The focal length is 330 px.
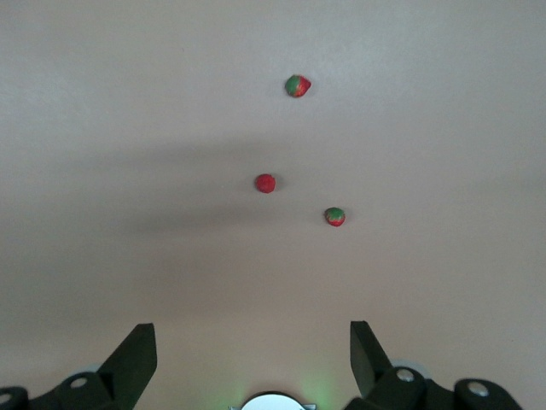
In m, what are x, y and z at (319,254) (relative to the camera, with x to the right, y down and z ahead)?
(0.079, 0.087, 0.593)

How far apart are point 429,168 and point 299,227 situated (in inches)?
9.33

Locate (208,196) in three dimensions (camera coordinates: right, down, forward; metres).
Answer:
(-0.113, -0.017, 0.560)

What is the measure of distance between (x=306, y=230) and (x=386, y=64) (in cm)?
29.0

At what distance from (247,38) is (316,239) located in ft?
1.120

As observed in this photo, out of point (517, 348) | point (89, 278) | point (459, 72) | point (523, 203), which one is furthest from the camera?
point (517, 348)

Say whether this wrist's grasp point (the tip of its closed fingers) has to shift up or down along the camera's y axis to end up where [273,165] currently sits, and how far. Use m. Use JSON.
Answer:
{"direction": "up", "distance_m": 0.127}

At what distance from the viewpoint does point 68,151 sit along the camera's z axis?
0.537 metres

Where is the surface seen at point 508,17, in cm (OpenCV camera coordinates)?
(33.2, -26.8, 46.6)

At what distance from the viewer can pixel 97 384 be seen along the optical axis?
0.103 m

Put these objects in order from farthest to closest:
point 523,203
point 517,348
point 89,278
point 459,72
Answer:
point 517,348
point 89,278
point 523,203
point 459,72

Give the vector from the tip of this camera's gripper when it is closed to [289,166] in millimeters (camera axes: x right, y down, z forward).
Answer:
(34, -126, 378)

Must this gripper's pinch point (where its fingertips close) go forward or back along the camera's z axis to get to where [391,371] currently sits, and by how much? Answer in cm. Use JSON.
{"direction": "back", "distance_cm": 5.7}

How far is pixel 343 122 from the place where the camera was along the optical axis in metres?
0.519

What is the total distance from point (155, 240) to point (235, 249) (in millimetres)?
144

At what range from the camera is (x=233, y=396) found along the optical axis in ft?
2.308

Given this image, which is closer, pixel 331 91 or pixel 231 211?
pixel 331 91

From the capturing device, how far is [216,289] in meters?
0.619

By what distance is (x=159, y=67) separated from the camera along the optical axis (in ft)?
1.621

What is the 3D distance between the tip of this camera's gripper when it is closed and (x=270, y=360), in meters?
0.570

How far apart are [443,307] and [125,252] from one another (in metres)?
0.604

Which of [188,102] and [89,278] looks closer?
[188,102]

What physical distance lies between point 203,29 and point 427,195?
44.0 centimetres

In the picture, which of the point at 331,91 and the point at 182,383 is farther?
the point at 182,383

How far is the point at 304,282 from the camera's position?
0.612 m

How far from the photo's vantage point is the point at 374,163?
0.539 m

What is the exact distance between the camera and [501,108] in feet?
1.663
